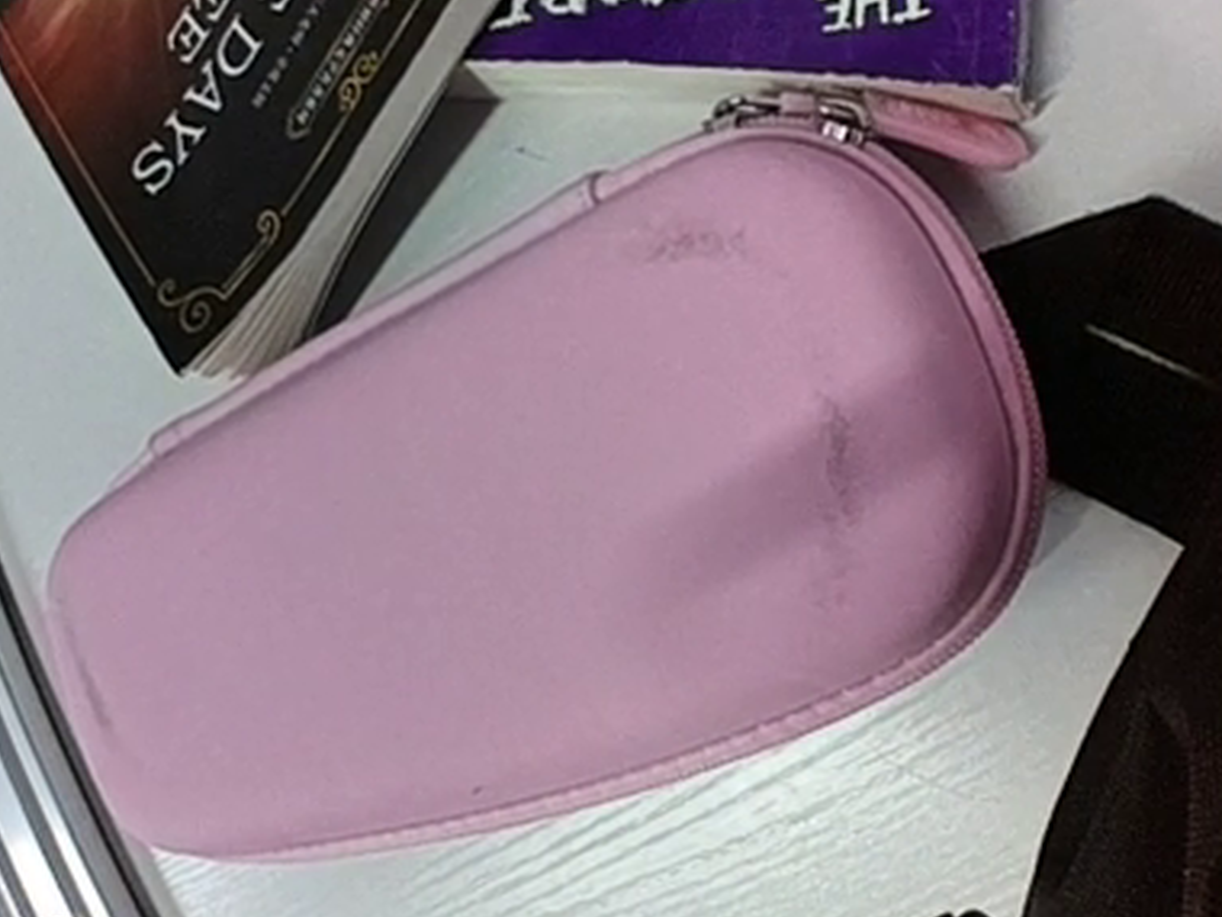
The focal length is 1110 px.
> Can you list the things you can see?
I can see a zipped case, two books, some dark material on the right and a metallic strip at the lower left, all on or around a pale surface.
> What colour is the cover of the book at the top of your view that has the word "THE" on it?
That book's cover is purple.
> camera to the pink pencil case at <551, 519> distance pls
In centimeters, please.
Its depth is about 17.8cm.
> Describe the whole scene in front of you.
A zipped case with a rounded, wider end lies across the middle of a pale, wood-grained surface, with a few dark scuffs on its top. Parts of two books show along the top edge, with their lettering upside down or tilted from my viewpoint. Something dark takes up the right side, and a shiny metallic strip runs along the lower left.
